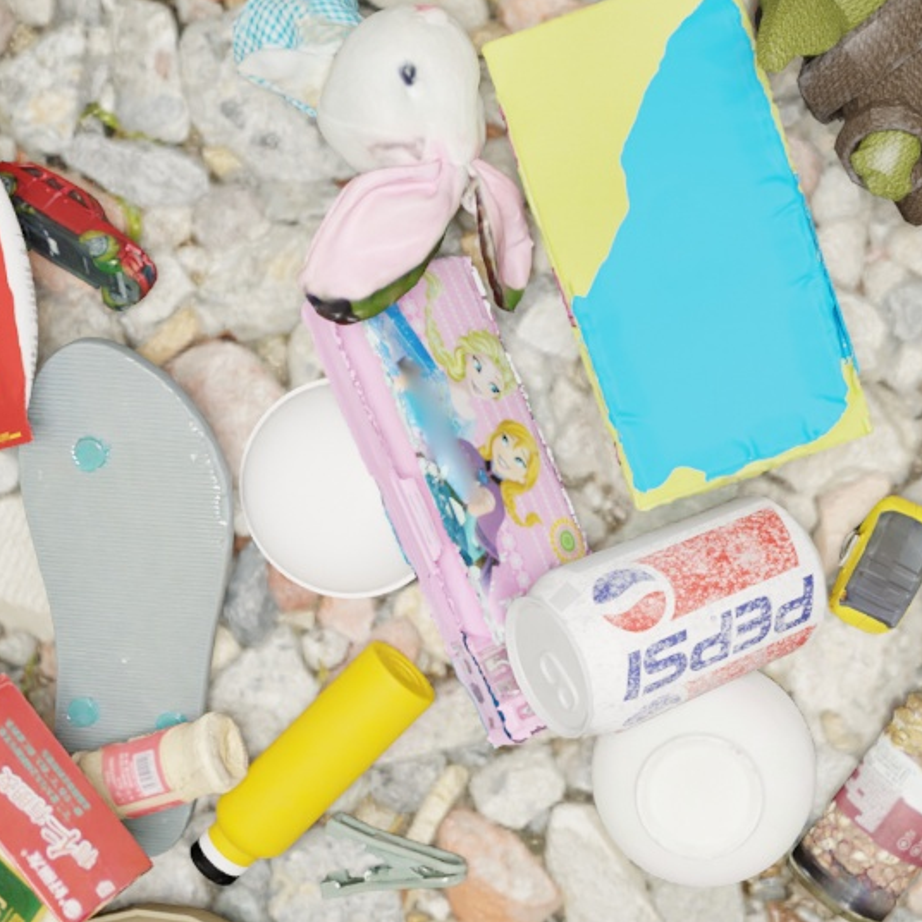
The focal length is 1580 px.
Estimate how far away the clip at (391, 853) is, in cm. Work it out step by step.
Opposite edges: (323, 878), (465, 878)
Real size ≈ 7.2 cm
Size in the image = 465 - 323 = 142 px
Distance from the camera = focal length · real size / size in the image = 1580 · 7.2 / 142 = 80.1 cm
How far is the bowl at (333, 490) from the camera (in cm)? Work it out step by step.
Opposite edges: (285, 393), (380, 596)
Real size ≈ 10.9 cm
Size in the image = √((380 - 285)² + (596 - 393)²) = 224 px
Distance from the camera = focal length · real size / size in the image = 1580 · 10.9 / 224 = 76.9 cm
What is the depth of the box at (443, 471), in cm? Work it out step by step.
Opposite edges: (378, 315), (543, 732)
Real size ≈ 21.1 cm
Size in the image = √((543 - 378)² + (732 - 315)²) = 448 px
Distance from the camera = focal length · real size / size in the image = 1580 · 21.1 / 448 = 74.4 cm
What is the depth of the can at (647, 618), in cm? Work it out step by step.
Opposite edges: (515, 677), (819, 560)
Real size ≈ 14.8 cm
Size in the image = √((819 - 515)² + (677 - 560)²) = 326 px
Distance from the camera = focal length · real size / size in the image = 1580 · 14.8 / 326 = 71.7 cm
